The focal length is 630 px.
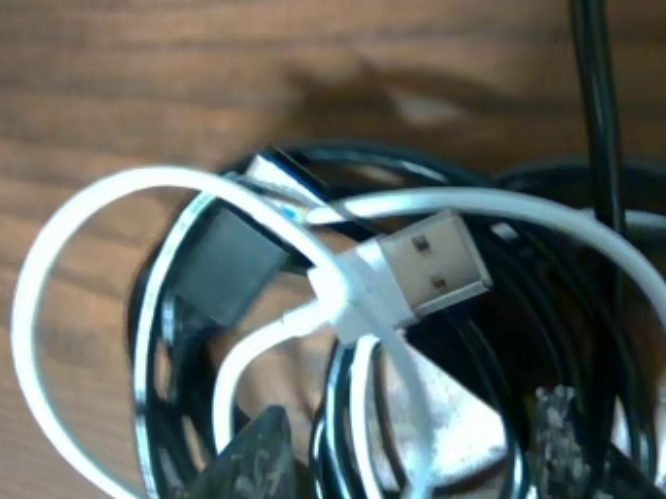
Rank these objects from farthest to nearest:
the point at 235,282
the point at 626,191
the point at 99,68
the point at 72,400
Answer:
the point at 72,400
the point at 99,68
the point at 235,282
the point at 626,191

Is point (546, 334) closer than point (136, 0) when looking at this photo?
Yes

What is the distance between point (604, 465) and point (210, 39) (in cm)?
10.8

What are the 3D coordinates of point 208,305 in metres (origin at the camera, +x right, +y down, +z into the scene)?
(-0.024, 0.011, 0.129)

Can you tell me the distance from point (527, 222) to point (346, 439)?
0.191ft

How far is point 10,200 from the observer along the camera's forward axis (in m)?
0.171

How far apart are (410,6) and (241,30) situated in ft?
0.119

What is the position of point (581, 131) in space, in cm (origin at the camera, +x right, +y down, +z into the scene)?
(4.1, -2.0, 10.0)

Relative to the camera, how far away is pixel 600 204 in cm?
9.5

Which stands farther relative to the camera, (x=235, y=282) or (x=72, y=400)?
(x=72, y=400)

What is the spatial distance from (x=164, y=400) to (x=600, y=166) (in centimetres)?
10.2

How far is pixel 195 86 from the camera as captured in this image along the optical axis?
13.6 centimetres

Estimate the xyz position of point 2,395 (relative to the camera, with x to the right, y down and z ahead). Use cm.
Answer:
(-9.3, 4.1, 18.9)

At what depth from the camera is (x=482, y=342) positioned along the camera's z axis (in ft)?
0.355

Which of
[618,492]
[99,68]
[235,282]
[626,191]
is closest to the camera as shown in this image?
[618,492]

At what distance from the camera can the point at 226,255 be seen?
4.85 inches

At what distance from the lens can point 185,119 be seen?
0.455 ft

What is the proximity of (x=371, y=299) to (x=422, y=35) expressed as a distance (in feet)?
0.155

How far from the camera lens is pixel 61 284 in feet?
0.551

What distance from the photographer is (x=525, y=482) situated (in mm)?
112

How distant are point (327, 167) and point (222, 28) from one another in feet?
0.122

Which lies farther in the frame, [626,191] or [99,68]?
[99,68]

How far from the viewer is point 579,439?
75mm
